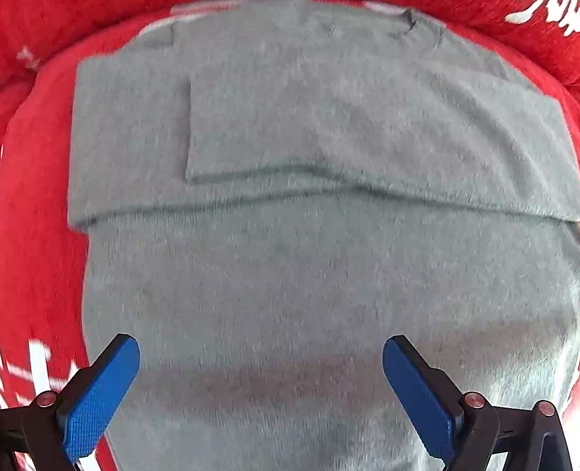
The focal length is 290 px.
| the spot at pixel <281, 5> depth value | 19.5 cm |
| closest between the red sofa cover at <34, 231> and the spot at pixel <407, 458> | the spot at pixel <407, 458> |
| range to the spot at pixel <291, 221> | 14.4 cm |
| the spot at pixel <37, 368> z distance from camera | 13.5 cm |
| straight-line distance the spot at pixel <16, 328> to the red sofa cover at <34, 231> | 7.9 cm |
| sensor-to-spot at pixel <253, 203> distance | 14.2 cm |
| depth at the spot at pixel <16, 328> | 14.1 cm |
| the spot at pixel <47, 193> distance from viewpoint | 16.0 cm |
